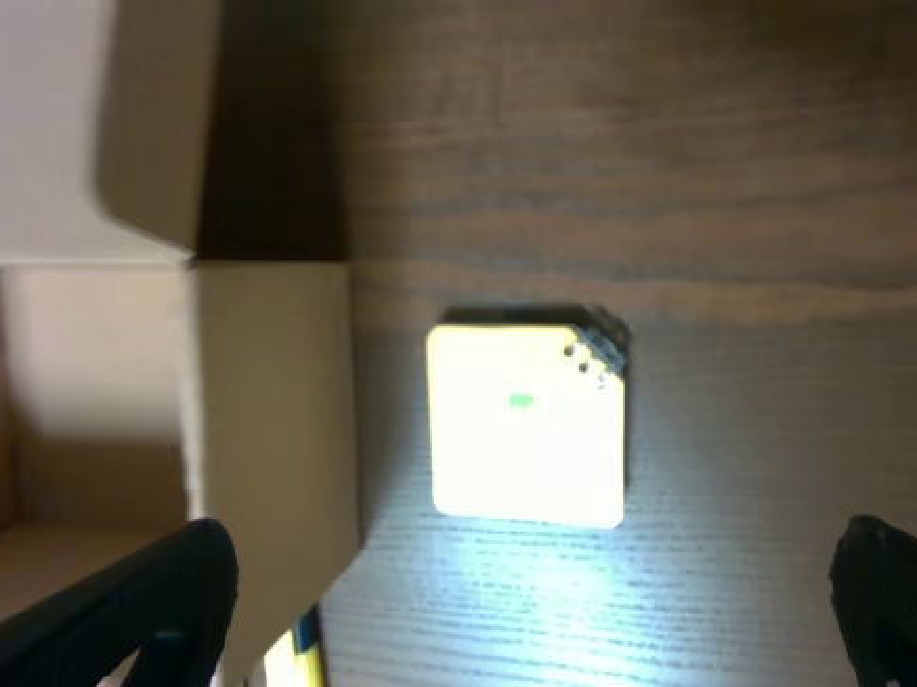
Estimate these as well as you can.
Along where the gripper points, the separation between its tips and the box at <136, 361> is 18.8 centimeters.
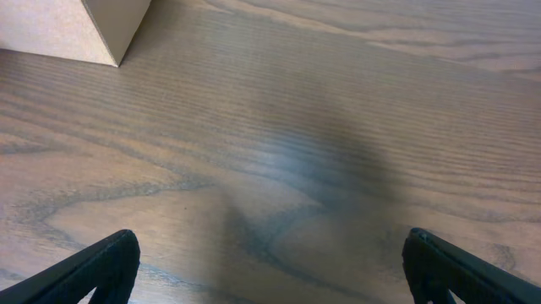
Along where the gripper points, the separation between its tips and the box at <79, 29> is 14.9 centimeters.
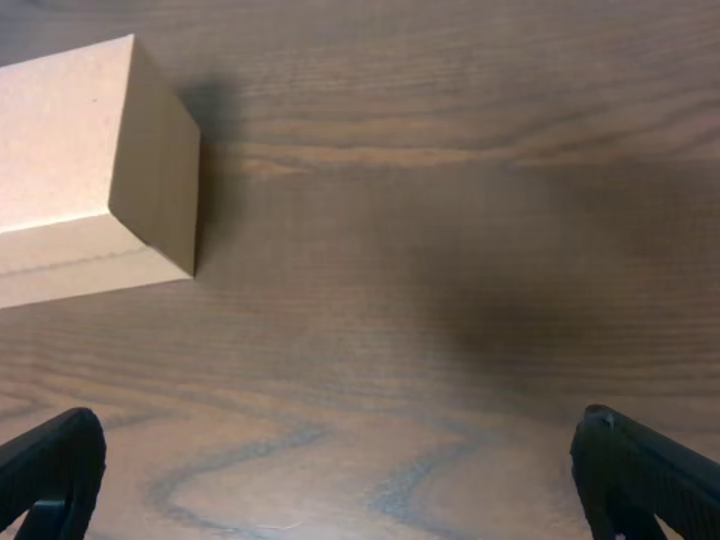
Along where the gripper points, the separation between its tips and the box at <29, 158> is 20.7 centimeters.
